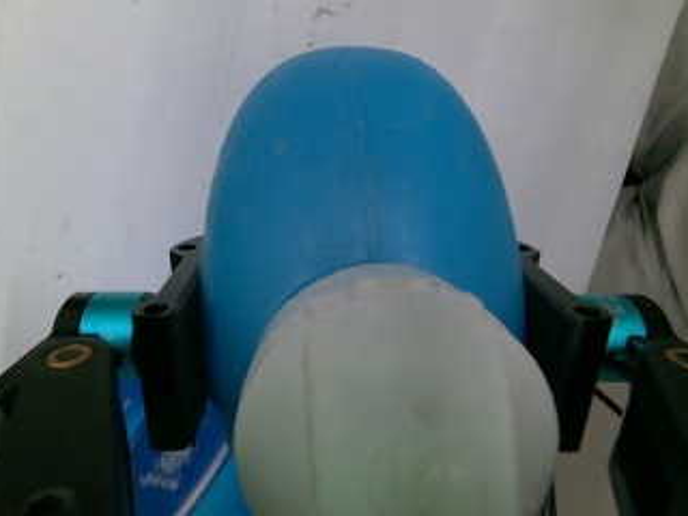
(1) is the spot at (377, 160) nearer to camera compared to the spot at (97, 250)
True or false?
Solution: true
(2) camera to the cap at (394, 396) distance pls
Round it.
Solution: Roughly 6 cm from the viewpoint.
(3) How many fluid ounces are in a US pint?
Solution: 16 fluid ounces
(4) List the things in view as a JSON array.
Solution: ["blue bottle", "whitish cap", "black and teal gripper", "white surface", "grey fabric"]
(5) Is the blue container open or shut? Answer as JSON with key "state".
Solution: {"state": "shut"}
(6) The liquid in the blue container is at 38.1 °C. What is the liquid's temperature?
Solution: 38.1 °C
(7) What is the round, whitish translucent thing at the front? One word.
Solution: Cap
(8) The bottle at (357, 205) — depth? Round it.
Solution: Depth: 8 cm.
